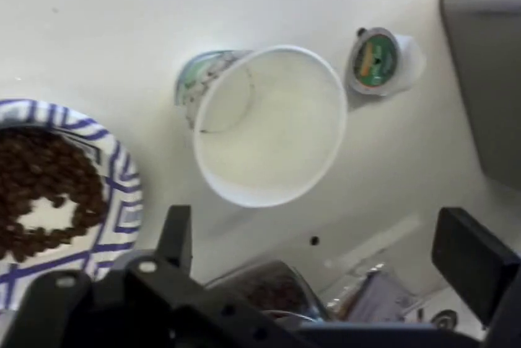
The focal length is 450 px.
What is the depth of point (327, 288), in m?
0.45
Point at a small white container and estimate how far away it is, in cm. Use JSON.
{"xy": [409, 64], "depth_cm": 33.9}
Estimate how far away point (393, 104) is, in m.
0.40
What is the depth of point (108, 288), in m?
0.11
